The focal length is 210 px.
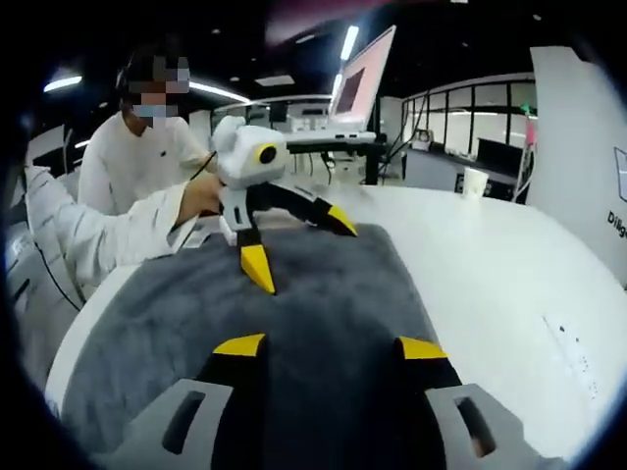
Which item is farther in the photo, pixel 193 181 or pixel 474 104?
pixel 474 104

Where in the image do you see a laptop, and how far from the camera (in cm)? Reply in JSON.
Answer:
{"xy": [357, 88], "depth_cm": 37.2}

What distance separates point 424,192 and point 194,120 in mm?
7422

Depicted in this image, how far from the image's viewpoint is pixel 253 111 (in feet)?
18.385

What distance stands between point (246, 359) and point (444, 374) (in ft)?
0.294

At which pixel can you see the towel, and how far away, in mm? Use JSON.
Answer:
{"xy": [323, 304], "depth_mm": 160}

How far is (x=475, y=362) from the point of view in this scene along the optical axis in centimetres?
9.4

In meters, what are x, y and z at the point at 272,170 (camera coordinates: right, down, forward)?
(-0.049, -0.076, 0.234)

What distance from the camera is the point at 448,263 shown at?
0.673 ft

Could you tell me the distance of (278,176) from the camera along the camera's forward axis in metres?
0.257

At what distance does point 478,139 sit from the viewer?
2536mm

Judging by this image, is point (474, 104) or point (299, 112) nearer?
point (474, 104)

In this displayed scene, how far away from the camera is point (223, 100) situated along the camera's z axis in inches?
196.75

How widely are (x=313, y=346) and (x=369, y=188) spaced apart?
41.7 cm

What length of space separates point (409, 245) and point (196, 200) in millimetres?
303

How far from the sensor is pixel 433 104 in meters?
3.995

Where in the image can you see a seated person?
[127, 168]

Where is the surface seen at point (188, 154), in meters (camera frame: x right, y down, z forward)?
(-0.504, -0.328, 0.684)

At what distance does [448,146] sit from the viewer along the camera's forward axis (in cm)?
375.1

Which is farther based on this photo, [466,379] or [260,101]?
[260,101]
